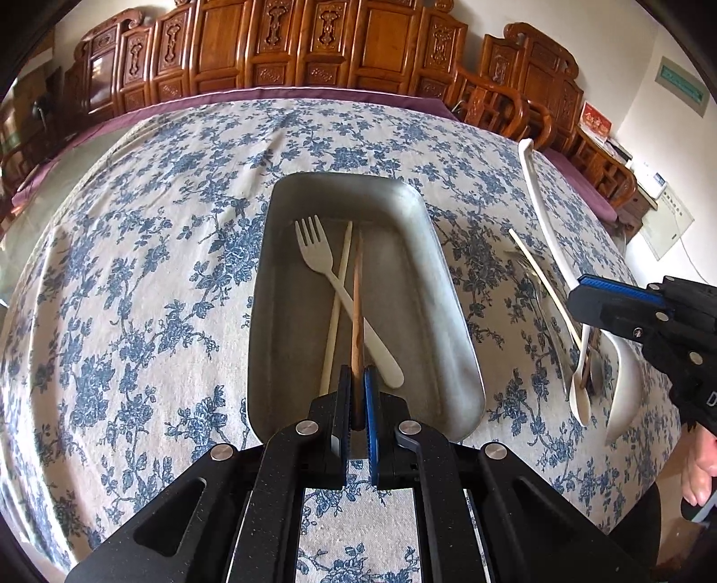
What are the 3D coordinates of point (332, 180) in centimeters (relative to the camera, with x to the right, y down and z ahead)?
(-2.1, -10.5, 21.6)

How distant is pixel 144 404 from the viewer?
0.466ft

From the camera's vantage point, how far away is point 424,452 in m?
0.067

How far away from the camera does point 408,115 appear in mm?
476

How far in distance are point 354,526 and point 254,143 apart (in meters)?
0.443

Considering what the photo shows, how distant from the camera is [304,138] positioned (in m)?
0.348

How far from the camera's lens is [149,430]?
0.134m

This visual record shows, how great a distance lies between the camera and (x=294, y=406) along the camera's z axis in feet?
0.540

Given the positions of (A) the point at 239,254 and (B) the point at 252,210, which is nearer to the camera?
(A) the point at 239,254

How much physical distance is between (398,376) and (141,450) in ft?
0.624

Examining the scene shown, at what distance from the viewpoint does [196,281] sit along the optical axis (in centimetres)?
19.9

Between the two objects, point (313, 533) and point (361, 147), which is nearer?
point (313, 533)

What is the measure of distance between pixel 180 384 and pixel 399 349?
0.160m

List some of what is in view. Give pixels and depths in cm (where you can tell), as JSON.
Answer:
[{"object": "tray", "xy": [453, 314], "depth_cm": 16.5}, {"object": "brown chopstick", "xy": [357, 309]}]

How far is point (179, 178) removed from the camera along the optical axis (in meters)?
0.268

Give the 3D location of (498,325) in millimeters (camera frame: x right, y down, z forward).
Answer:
(127, 18, 225)

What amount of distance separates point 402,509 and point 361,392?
103 millimetres

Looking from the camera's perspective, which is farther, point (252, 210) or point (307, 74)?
point (307, 74)
